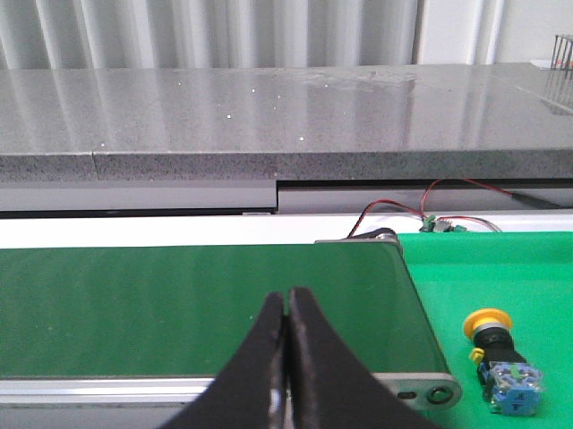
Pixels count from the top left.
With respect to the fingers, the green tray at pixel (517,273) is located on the right.
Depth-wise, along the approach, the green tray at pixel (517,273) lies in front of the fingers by 0.322 m.
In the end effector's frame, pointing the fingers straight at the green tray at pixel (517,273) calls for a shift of 0.244 m right and 0.164 m down.
